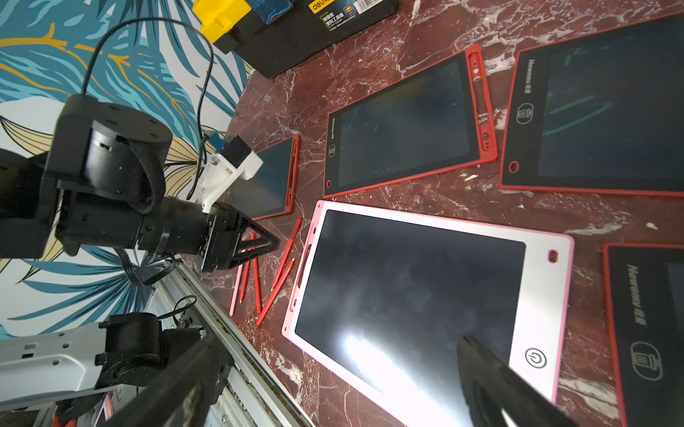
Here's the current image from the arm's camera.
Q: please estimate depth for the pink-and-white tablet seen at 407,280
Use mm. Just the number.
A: 259
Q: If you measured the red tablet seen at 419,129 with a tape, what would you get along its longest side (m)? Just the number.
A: 0.223
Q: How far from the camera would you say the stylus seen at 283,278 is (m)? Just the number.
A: 0.369
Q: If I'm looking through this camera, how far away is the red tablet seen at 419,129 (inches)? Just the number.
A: 11.8
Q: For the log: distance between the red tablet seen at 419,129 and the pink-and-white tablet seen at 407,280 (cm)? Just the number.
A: 17.2
